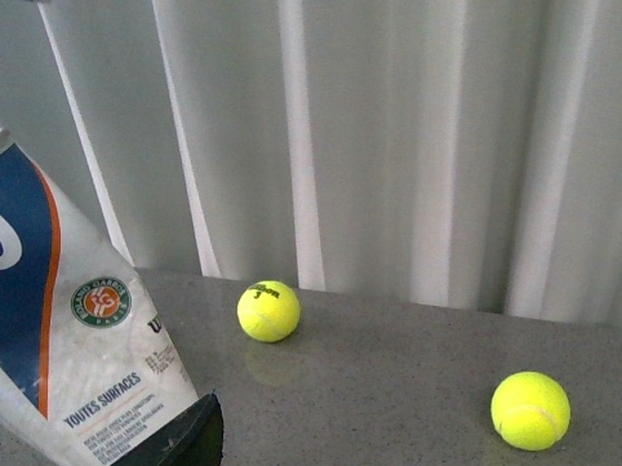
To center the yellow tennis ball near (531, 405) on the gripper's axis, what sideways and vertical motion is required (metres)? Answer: Right 0.112 m and down 0.225 m
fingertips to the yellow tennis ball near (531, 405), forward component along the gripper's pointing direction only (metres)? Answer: 0.251 m
